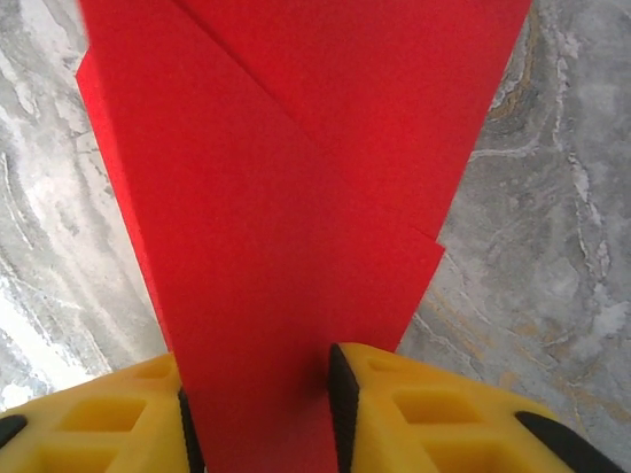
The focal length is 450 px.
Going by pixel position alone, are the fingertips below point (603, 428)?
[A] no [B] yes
[A] no
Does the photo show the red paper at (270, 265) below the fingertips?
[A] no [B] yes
[A] no
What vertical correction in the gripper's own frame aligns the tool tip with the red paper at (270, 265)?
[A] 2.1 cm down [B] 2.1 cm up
[B] 2.1 cm up
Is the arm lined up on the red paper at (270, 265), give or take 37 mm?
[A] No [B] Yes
[B] Yes
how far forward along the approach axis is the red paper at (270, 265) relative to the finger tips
0.7 cm
